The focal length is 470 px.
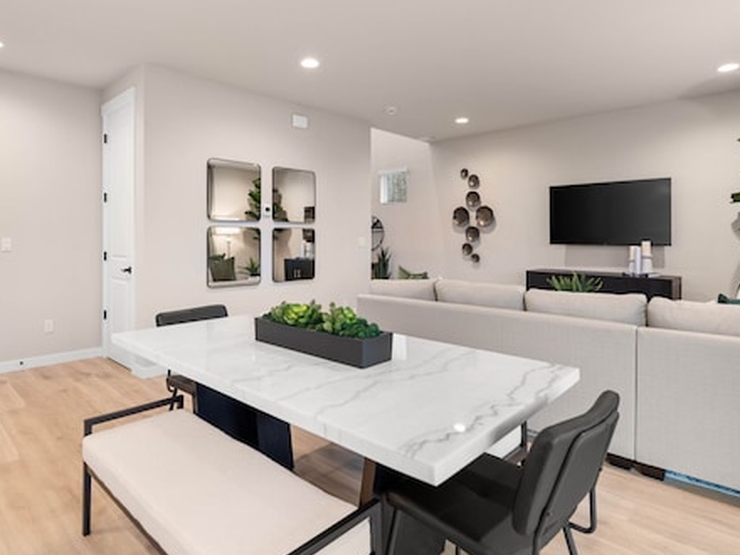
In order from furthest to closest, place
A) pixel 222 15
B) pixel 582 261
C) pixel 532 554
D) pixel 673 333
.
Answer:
pixel 582 261 → pixel 222 15 → pixel 673 333 → pixel 532 554

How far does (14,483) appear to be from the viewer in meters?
2.24

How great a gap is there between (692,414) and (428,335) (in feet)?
4.44

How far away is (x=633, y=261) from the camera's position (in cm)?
507

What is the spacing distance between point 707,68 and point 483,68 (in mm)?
1846

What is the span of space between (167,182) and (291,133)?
1497 millimetres

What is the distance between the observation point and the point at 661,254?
5129 millimetres

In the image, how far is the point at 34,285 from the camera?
4.03m

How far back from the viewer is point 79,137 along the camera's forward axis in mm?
4193

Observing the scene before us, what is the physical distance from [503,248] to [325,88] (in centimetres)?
325

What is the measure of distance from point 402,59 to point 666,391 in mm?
2857

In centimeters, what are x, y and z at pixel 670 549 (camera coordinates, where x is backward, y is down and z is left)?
(-188, 101, -112)

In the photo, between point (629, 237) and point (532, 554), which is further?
point (629, 237)

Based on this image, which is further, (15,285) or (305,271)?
(305,271)

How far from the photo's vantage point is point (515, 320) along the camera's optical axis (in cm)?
265

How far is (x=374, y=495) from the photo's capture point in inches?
57.9

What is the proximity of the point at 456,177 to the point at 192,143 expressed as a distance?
393 centimetres

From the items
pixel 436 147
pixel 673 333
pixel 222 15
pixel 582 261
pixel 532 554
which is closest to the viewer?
pixel 532 554

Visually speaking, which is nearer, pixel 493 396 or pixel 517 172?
pixel 493 396

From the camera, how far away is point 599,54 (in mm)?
3587

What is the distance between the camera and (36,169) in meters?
3.97

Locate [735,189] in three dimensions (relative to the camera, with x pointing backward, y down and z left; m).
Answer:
(-4.63, -0.87, -3.53)

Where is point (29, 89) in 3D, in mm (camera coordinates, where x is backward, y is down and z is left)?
(-3875, -1629, 2950)
